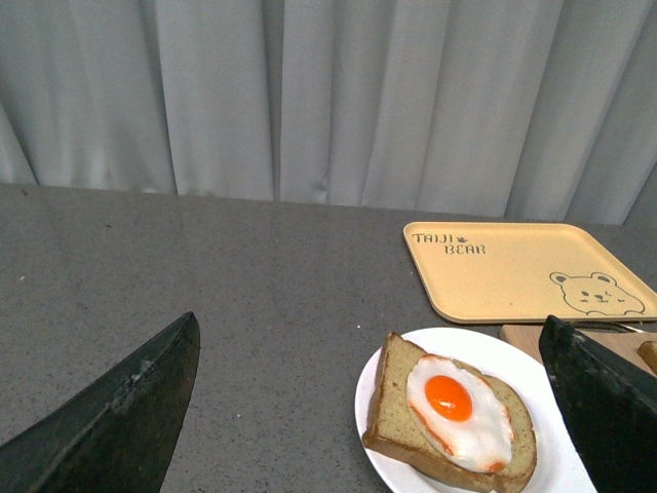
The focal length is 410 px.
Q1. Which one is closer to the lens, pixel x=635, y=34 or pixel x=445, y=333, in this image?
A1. pixel x=445, y=333

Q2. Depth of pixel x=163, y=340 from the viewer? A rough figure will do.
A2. 8 cm

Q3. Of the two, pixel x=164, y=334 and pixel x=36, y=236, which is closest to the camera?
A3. pixel x=164, y=334

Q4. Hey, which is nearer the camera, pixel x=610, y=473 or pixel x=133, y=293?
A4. pixel x=610, y=473

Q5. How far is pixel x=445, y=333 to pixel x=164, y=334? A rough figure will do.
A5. 39 cm

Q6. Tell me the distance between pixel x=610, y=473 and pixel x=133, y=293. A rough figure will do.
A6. 52 cm

